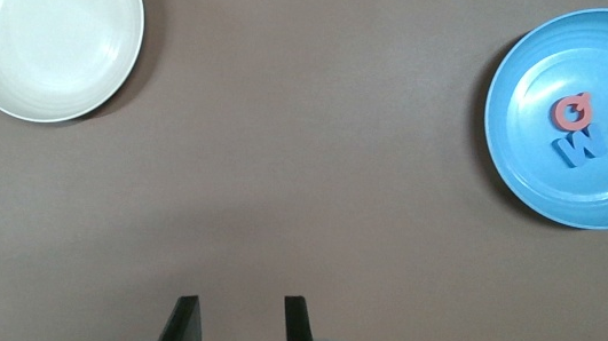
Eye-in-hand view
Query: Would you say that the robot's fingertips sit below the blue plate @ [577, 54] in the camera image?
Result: Yes.
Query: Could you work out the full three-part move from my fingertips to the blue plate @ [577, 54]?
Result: Right 30.1 cm / up 12.6 cm / forward 26.0 cm.
